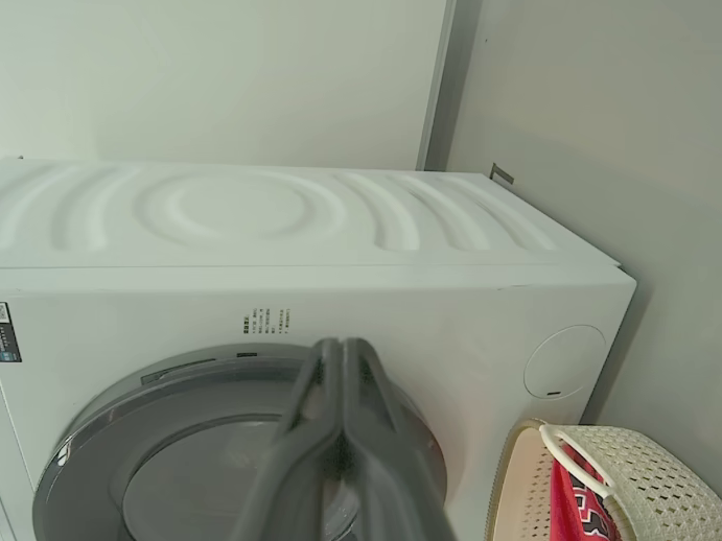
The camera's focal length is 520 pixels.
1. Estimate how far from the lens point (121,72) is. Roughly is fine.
approx. 77 cm
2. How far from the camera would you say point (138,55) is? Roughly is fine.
approx. 76 cm
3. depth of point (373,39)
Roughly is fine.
approx. 83 cm
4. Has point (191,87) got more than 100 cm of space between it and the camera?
no
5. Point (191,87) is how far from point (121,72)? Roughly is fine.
approx. 10 cm
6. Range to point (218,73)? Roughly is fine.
approx. 79 cm
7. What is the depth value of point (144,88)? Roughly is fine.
approx. 79 cm
